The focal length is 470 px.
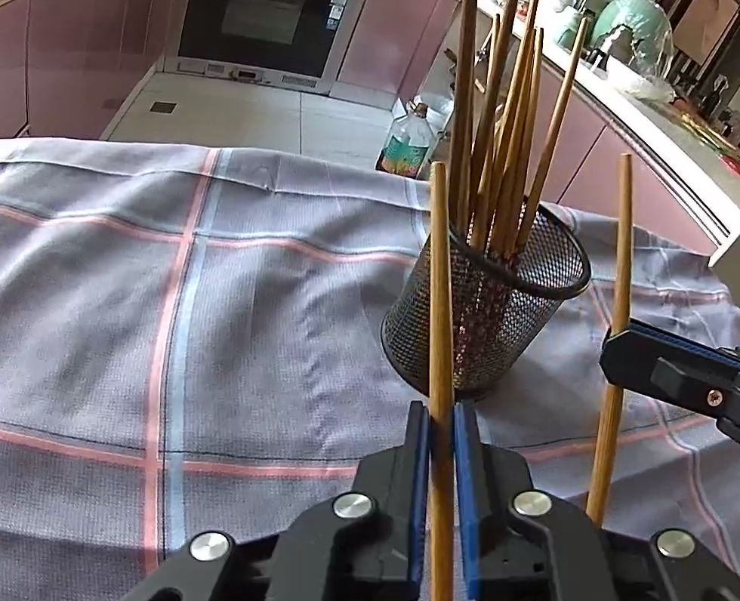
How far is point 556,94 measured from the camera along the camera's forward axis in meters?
1.079

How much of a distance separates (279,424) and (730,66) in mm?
4664

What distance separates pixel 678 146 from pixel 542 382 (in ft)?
2.353

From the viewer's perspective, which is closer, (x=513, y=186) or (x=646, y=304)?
(x=513, y=186)

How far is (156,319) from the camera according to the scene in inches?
9.40

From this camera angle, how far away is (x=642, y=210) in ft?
2.594

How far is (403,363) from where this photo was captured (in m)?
0.264

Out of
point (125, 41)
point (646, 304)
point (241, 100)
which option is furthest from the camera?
point (241, 100)

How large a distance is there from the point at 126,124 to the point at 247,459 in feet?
6.156

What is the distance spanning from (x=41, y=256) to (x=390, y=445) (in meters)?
0.234

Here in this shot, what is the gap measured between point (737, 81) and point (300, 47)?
3872 millimetres

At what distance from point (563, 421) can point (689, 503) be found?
0.121 m

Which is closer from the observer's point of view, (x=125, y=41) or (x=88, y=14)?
(x=88, y=14)

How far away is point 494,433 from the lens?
255 mm

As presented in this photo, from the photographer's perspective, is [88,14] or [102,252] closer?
[102,252]

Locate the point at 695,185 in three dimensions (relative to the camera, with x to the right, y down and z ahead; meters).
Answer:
(0.569, -0.208, 0.658)

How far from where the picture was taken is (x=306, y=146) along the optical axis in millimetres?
1879

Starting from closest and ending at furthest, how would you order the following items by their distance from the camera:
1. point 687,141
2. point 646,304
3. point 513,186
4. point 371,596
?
point 371,596, point 513,186, point 646,304, point 687,141

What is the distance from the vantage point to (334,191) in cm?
36.8

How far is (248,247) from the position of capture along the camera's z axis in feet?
0.971

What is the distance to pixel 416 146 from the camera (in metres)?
1.757

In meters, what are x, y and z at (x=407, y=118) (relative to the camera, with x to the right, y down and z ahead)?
(0.130, -0.704, 1.698)

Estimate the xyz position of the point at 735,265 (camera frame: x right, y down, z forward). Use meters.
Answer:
(0.633, -0.062, 0.627)
